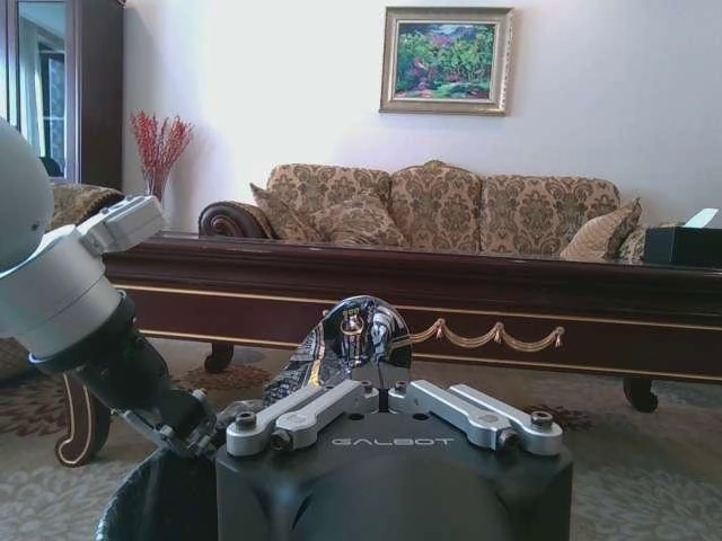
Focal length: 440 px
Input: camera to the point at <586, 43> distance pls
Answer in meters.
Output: 2.68 m, roughly.
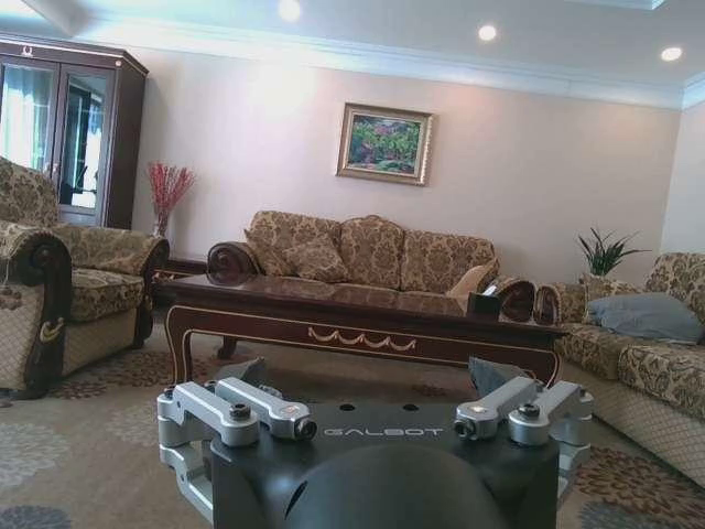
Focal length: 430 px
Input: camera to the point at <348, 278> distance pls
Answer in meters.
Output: 3.45 m, roughly.
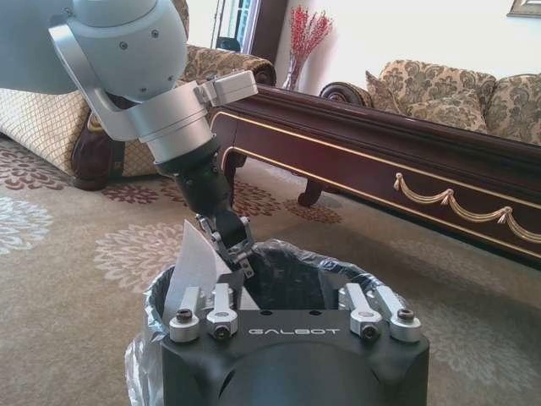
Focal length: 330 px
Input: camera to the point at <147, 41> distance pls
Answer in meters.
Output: 0.26 m, roughly.
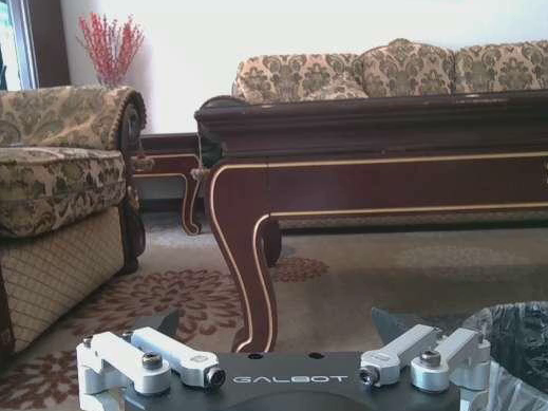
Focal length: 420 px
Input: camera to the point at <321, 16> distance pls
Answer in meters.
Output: 2.70 m, roughly.
